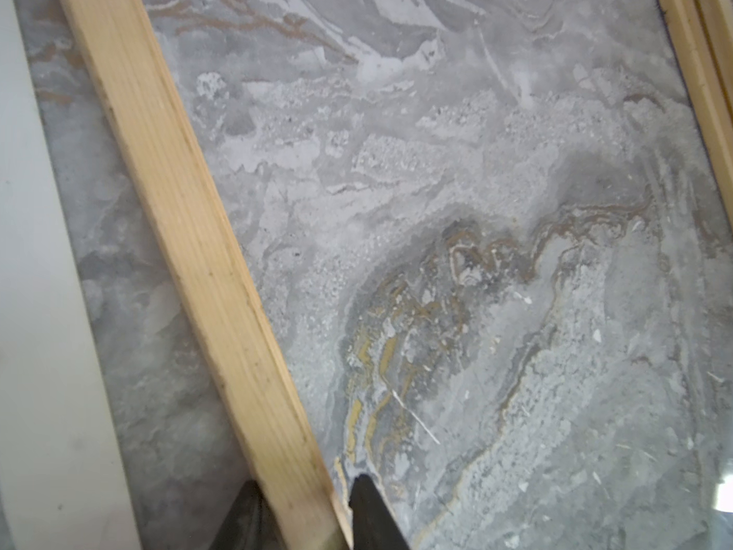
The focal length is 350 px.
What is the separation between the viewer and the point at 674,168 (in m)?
0.239

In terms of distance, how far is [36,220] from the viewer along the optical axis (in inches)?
2.96

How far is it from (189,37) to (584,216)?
18.3 cm

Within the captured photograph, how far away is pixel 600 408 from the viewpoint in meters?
0.177

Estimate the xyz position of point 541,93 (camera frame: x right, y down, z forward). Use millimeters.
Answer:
(79, -79, 186)

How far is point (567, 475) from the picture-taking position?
160 millimetres

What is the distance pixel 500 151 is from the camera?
0.167 meters

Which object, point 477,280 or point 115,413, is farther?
point 477,280

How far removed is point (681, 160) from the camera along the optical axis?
0.245m

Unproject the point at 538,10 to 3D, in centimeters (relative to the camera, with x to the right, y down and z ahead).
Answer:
(8.0, -11.9, 19.5)

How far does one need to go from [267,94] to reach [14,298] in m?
0.090

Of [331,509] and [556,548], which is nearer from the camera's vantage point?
[331,509]

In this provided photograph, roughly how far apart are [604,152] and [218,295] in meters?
0.208

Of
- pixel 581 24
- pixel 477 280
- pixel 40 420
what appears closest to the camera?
pixel 40 420

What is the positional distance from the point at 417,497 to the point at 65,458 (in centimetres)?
10.7

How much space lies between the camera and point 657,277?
0.215m

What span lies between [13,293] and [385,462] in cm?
11.6

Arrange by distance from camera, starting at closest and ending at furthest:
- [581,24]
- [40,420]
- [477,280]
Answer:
[40,420]
[477,280]
[581,24]

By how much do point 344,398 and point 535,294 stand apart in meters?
0.099

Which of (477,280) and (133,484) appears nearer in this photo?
(133,484)

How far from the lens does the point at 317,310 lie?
11.2cm

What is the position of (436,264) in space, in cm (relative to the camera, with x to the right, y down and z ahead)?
(2.5, -0.3, 14.0)

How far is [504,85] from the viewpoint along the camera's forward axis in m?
0.174
